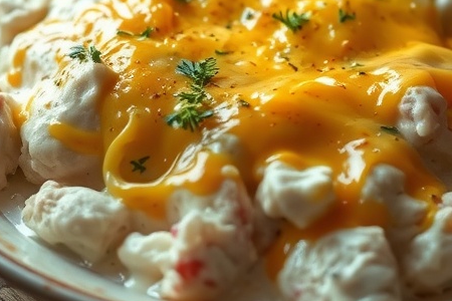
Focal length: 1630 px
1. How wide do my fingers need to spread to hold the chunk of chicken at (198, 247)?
about 4.4 cm
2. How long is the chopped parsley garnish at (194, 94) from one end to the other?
about 3.1 cm
